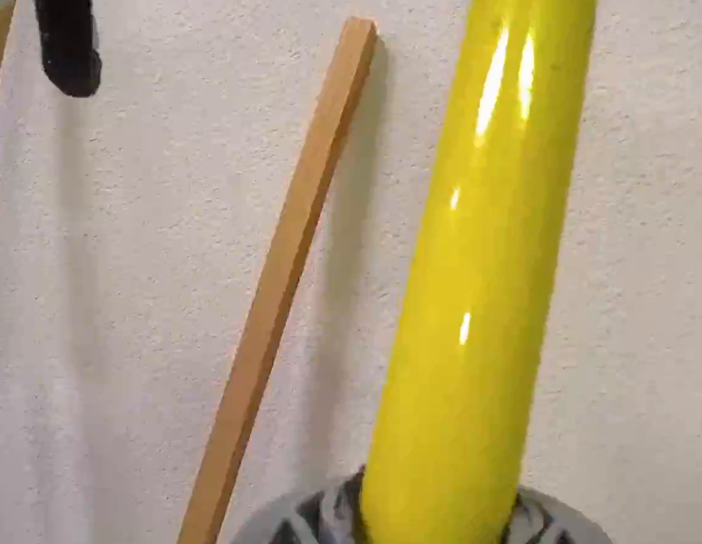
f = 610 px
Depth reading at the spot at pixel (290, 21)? 0.436 m, roughly.
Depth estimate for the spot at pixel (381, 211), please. Close to 0.418 m.
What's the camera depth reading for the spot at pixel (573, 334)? Looks like 0.382 m.
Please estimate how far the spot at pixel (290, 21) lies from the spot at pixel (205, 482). roughly 0.325 m
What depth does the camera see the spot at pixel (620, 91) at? Looks like 0.369 m.
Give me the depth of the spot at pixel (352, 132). I'd estimate 0.423 m.
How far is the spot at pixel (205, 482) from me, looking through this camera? 0.389 m.
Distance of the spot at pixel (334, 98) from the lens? The depth is 0.396 m.
